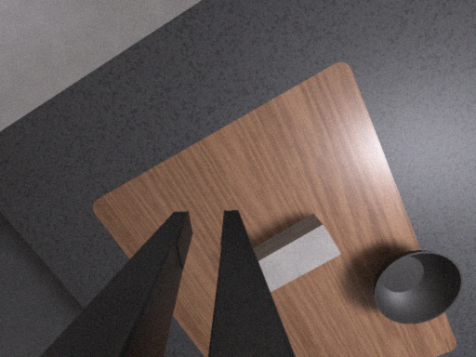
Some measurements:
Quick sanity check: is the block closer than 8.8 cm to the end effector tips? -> no
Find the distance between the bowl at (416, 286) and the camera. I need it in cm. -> 35.1 cm
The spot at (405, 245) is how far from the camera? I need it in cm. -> 33.8 cm
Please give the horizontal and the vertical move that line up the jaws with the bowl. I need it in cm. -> right by 31.3 cm, down by 25.1 cm
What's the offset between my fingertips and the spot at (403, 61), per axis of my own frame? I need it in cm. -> right by 22.9 cm, up by 7.4 cm, forward by 22.4 cm
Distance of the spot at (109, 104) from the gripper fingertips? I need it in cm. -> 26.5 cm
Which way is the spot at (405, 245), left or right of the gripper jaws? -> right
